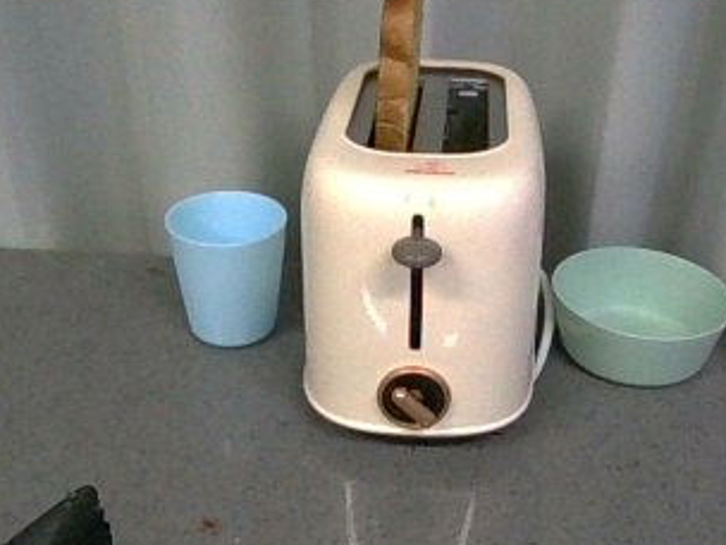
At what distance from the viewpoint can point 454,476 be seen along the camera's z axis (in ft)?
1.748

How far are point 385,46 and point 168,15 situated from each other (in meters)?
0.207

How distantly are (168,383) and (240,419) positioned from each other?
0.062 meters

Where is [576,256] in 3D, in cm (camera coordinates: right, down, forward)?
(15.4, -1.1, 68.3)

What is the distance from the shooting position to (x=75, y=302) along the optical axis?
2.308 ft

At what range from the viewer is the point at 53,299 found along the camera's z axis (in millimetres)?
707

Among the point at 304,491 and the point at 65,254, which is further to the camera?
the point at 65,254

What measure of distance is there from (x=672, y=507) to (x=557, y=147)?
12.13 inches

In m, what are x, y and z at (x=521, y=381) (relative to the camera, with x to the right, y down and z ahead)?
(0.091, 0.062, 0.538)

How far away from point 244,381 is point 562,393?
0.668 feet

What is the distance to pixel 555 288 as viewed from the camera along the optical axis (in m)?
0.646

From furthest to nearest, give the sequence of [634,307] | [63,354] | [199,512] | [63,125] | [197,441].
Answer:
[63,125], [634,307], [63,354], [197,441], [199,512]

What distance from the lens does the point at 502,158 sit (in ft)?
1.640

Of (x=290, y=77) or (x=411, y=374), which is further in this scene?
(x=290, y=77)

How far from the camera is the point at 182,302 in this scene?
2.310ft

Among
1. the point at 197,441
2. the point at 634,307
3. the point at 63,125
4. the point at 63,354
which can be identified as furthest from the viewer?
the point at 63,125

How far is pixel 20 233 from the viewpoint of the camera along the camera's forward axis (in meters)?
0.763

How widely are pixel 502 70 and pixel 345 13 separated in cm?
11.8

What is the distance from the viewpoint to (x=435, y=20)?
67.0cm

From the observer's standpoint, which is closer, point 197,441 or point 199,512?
point 199,512

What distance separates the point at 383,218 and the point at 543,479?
0.178 meters

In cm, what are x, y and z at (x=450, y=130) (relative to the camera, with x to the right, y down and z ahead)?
(5.2, -8.3, 56.7)

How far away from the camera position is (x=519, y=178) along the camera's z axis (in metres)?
0.487
